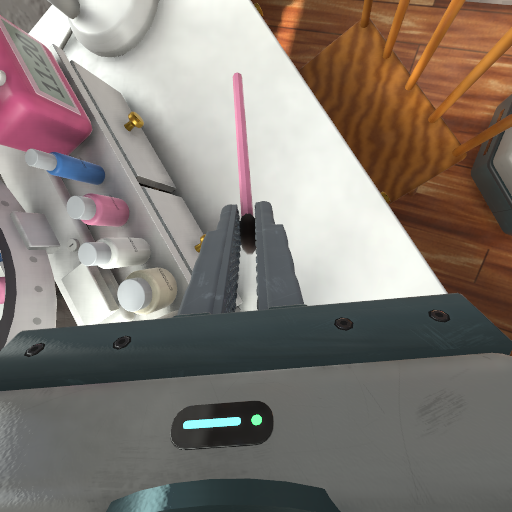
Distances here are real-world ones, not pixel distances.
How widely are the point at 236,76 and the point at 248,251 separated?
0.563ft

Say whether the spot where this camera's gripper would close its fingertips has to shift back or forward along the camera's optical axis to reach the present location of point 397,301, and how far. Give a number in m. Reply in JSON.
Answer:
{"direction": "back", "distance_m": 0.129}

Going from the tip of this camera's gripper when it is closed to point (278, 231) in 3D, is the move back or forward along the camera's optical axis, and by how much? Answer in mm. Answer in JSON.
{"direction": "back", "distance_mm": 56}

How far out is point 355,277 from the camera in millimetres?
373

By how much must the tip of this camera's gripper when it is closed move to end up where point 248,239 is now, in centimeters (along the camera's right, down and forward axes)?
(0.1, 1.6, -1.5)

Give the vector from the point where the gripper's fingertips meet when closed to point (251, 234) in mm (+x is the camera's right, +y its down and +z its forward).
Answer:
(3, 13, -14)

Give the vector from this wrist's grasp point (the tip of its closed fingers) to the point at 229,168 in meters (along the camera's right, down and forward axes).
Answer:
(-0.033, -0.102, 0.208)

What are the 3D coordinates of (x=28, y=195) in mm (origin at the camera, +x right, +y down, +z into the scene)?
(-291, -78, 359)

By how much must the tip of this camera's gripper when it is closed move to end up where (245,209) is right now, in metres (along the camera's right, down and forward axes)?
(-0.002, -0.006, -0.003)

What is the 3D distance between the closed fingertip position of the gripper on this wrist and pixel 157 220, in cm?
17.2

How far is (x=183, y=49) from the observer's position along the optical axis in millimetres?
424

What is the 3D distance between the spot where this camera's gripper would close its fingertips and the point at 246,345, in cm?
14.6

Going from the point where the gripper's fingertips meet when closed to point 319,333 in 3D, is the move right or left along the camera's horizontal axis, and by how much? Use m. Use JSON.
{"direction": "right", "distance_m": 0.022}

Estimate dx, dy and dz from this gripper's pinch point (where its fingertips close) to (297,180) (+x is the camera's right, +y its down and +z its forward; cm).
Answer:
(6.3, -7.7, 18.1)

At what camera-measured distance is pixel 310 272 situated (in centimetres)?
38.9

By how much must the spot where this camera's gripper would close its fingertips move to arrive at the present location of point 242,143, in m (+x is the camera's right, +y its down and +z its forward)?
(-0.005, -0.063, 0.019)

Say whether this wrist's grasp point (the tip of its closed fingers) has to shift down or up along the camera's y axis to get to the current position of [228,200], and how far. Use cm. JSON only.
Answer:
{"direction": "up", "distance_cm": 5.5}

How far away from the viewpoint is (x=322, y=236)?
0.382 meters
